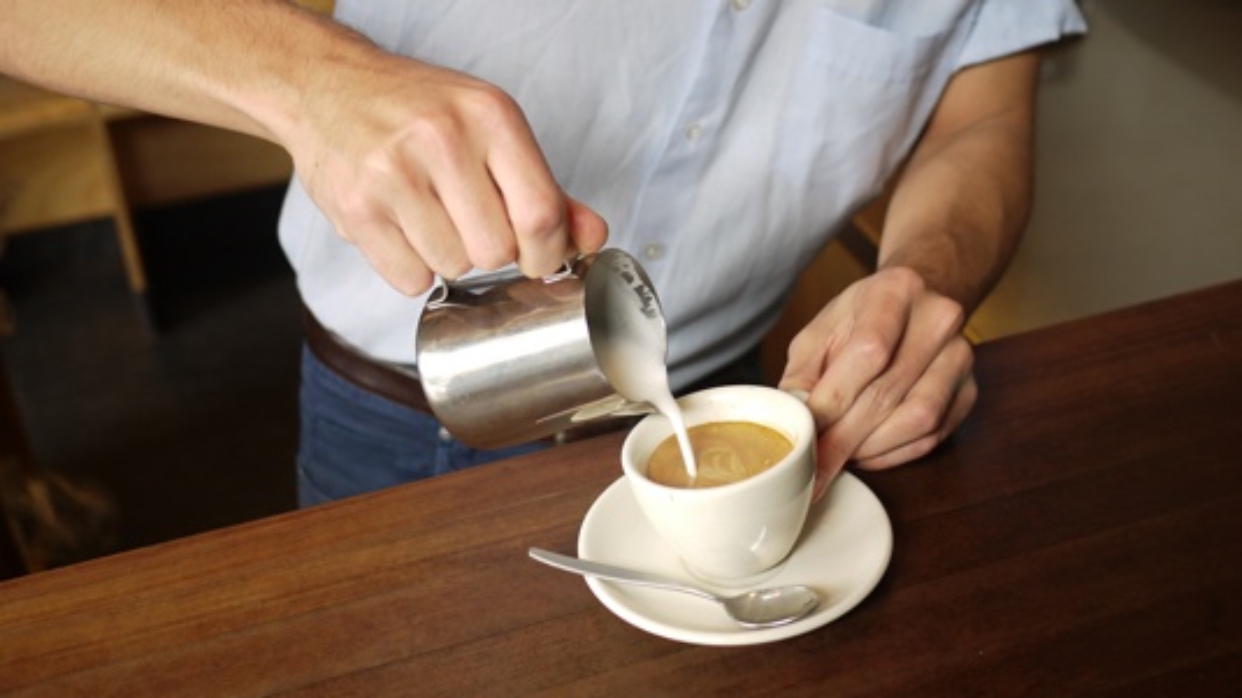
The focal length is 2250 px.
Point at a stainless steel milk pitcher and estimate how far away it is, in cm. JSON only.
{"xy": [537, 349], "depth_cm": 103.2}
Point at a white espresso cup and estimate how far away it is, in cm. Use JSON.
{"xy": [734, 509], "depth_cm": 101.2}
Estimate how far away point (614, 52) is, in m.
1.281
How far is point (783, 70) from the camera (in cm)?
133.0
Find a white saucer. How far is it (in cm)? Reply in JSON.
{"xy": [695, 620], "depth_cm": 101.9}
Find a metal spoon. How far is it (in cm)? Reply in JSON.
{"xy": [734, 606], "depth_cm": 101.8}
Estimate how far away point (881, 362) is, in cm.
112.3
